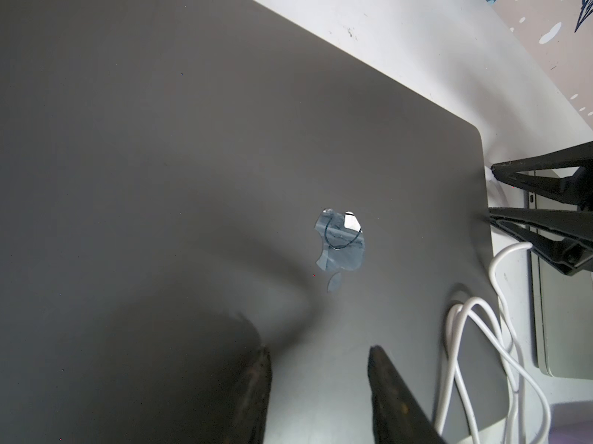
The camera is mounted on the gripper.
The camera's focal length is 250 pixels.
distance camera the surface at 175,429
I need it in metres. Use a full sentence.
Seen from the camera, the surface at 175,429 lies at a depth of 0.088 meters.
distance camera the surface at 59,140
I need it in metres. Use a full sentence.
Seen from the camera, the surface at 59,140 lies at a depth of 0.085 meters.
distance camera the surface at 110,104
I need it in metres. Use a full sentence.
Seen from the camera, the surface at 110,104 lies at a depth of 0.092 meters.
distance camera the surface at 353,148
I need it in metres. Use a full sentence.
Seen from the camera, the surface at 353,148 lies at a depth of 0.137 meters.
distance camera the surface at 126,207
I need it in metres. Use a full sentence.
Seen from the camera, the surface at 126,207 lies at a depth of 0.090 meters.
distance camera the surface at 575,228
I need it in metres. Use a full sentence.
Seen from the camera, the surface at 575,228 lies at a depth of 0.141 meters.
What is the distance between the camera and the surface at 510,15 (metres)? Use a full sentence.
In camera coordinates, the surface at 510,15 has a depth of 0.314 meters.
